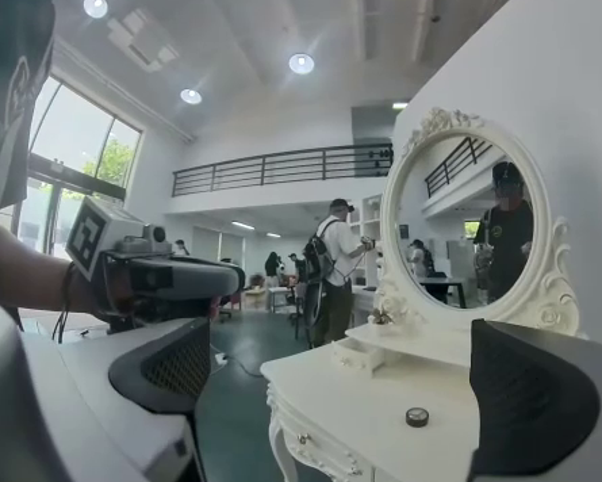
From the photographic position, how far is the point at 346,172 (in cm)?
392.1

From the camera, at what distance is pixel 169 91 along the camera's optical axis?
3801mm

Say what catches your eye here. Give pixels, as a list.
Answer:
- drawer [321,454]

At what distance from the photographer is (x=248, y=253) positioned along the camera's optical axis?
6050 mm

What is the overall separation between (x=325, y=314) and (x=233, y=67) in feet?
16.266

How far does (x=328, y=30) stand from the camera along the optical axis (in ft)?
8.921

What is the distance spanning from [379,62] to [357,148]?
2180mm

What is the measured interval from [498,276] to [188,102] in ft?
18.729

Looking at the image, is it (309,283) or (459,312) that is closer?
(459,312)

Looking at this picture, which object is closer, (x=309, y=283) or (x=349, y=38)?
(x=309, y=283)

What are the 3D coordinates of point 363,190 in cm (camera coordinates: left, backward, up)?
(-119.6, -375.0, 98.6)

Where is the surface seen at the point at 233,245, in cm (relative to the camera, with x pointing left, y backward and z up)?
(202.2, -613.6, -15.6)

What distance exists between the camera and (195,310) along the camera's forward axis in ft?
0.683

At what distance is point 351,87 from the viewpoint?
3.862 m

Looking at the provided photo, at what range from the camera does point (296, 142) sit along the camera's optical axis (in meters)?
4.267

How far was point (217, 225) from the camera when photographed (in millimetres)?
5665

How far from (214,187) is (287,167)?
177.6cm

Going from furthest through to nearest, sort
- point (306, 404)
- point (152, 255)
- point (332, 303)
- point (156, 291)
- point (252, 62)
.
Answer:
point (252, 62) > point (332, 303) > point (306, 404) > point (152, 255) > point (156, 291)
